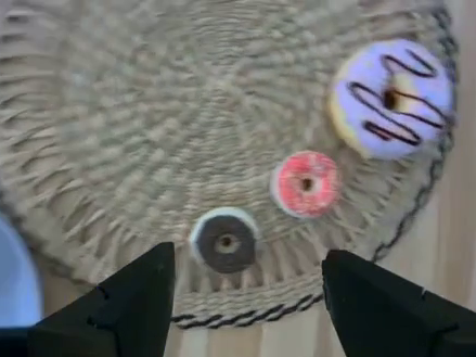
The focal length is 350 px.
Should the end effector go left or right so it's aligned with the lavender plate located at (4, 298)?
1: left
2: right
1
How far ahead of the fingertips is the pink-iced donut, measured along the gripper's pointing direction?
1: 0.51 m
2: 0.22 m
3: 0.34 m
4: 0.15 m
4
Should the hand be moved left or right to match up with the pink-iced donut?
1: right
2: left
1
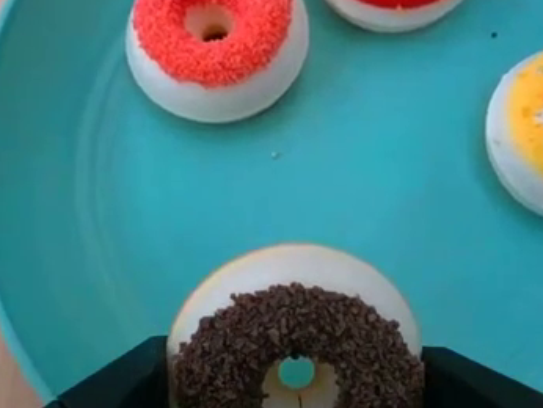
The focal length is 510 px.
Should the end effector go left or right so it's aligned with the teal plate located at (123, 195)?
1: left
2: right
1
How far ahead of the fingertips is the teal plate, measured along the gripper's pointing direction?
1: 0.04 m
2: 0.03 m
1
